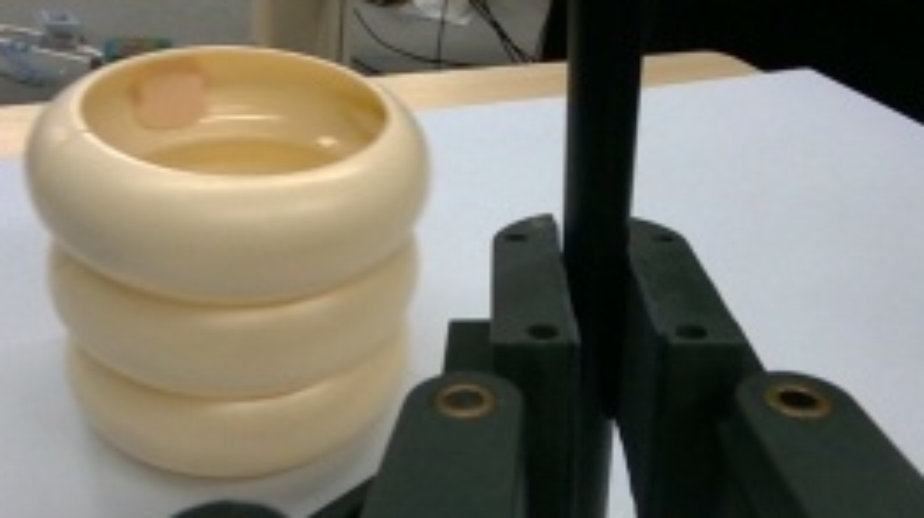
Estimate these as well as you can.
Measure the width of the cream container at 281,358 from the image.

~9.4 centimetres

